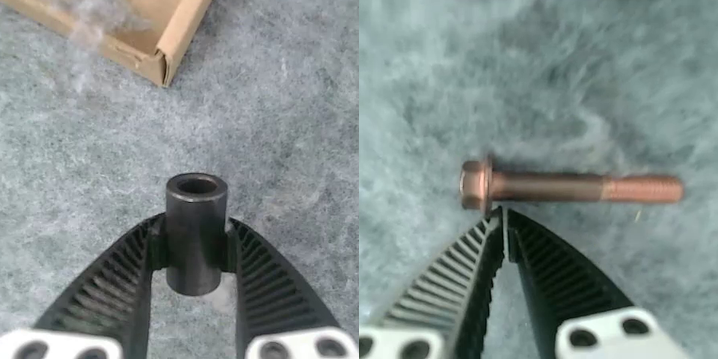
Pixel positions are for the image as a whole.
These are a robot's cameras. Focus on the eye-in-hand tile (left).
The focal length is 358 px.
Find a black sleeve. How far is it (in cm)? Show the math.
Location: (194, 216)
Edges: (193, 295), (197, 173)
Size in pixels = sqrt((197 - 193)^2 + (295 - 173)^2) = 122 px
Physical size ≈ 4.1 cm
Distance from the camera = focal length * physical size / size in pixels = 358 * 4.1 / 122 = 12.0 cm
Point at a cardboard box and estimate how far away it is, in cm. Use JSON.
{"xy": [166, 56], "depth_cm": 11.3}
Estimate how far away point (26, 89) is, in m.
0.14
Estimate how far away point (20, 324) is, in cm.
14.0
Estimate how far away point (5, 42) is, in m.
0.14
